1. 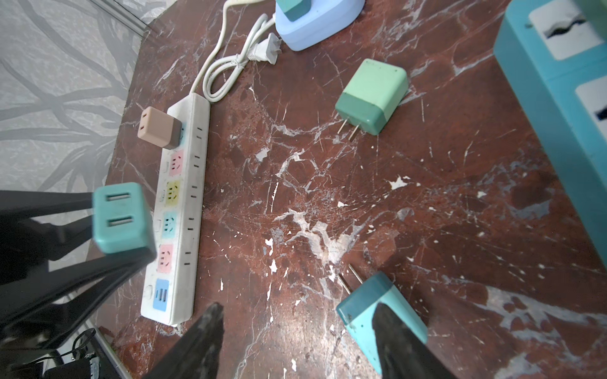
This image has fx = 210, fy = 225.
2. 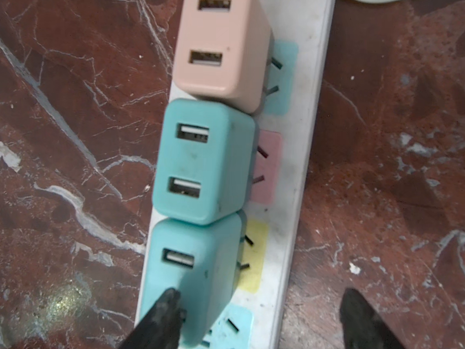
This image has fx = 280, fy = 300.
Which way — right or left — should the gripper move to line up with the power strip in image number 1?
Left.
